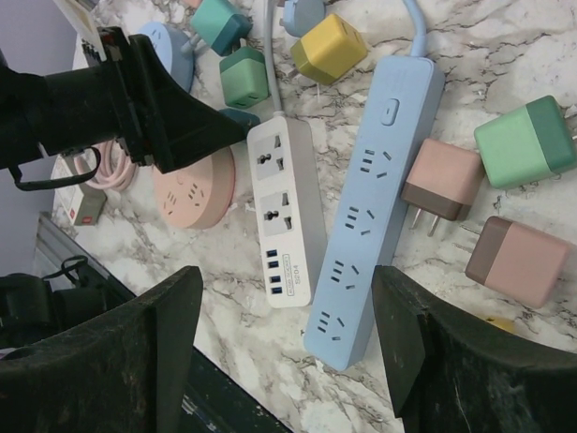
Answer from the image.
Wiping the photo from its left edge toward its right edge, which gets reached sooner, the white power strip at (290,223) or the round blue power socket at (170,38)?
the round blue power socket
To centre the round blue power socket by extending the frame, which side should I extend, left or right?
left
